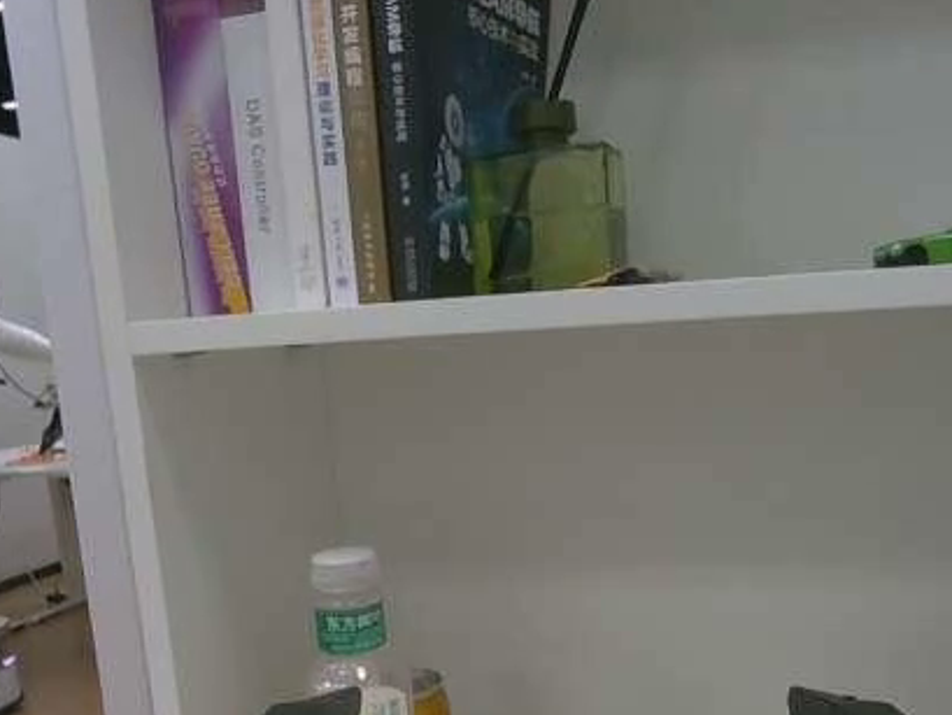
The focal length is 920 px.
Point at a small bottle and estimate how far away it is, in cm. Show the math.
Location: (543, 201)
Endpoints: (471, 198), (622, 188)
Span in the image = √((622 - 471)² + (198 - 188)²) = 151 px
True span ≈ 9.3 cm
Distance from the camera = focal length × true span / span in the image = 920 × 9.3 / 151 = 56.7 cm
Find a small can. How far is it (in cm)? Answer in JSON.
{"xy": [429, 697], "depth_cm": 62.8}
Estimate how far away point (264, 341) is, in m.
0.50
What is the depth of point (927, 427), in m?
0.65
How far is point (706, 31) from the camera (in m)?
0.63
